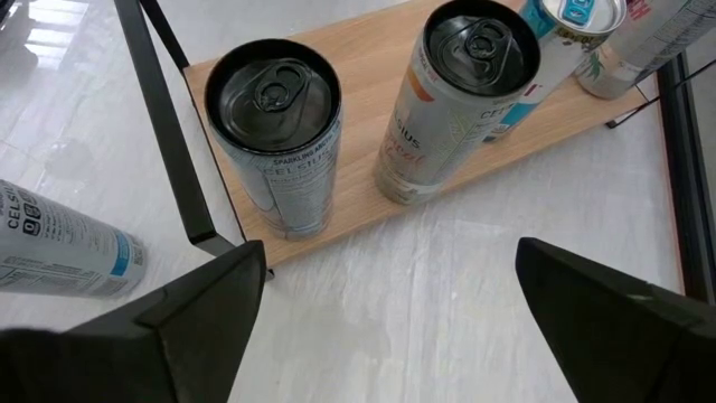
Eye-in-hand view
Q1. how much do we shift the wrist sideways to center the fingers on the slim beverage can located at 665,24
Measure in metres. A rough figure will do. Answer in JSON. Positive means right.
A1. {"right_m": 0.22}

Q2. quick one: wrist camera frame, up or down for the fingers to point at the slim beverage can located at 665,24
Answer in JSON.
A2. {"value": "up"}

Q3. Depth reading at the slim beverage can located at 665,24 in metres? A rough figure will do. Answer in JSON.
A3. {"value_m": 0.27}

